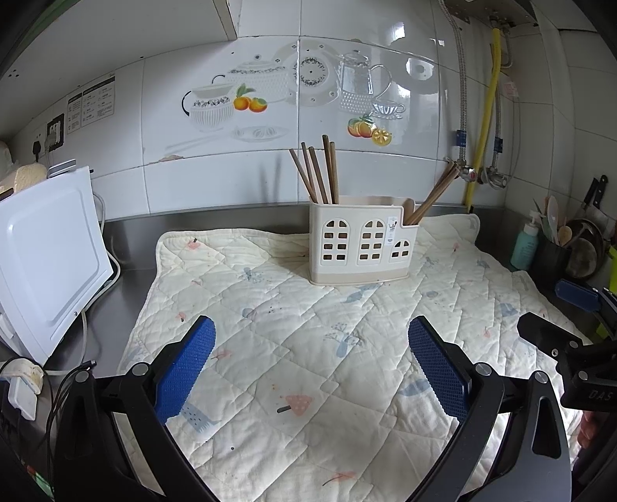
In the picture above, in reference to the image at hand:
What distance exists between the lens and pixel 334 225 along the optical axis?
0.37 meters

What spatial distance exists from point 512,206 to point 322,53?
68.4cm

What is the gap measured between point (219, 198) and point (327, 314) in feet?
1.02

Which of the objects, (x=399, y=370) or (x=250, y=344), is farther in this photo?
(x=250, y=344)

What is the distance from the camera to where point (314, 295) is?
0.39 metres

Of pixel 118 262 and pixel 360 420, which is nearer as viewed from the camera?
pixel 360 420

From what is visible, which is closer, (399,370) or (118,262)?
(399,370)

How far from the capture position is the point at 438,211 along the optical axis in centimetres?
51.9

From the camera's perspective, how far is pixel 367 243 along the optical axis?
387 millimetres

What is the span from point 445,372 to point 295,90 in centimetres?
48.0

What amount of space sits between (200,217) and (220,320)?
22.8 cm

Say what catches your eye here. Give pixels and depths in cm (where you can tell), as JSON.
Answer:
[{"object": "quilted mat", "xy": [310, 349], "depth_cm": 28.1}, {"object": "wooden spoon", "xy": [434, 196], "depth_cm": 33.7}, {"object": "cream utensil holder", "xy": [362, 242], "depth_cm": 38.6}, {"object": "teal pump bottle", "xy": [524, 247]}, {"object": "white appliance", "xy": [48, 255]}]

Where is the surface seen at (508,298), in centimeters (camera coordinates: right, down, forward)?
(38.8, 9.3, 34.1)

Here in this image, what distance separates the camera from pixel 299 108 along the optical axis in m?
0.41

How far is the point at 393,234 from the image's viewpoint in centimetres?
38.7

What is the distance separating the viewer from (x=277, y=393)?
0.22m

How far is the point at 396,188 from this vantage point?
0.51 metres

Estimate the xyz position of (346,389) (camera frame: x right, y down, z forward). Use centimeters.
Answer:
(4.0, 14.8, 22.6)
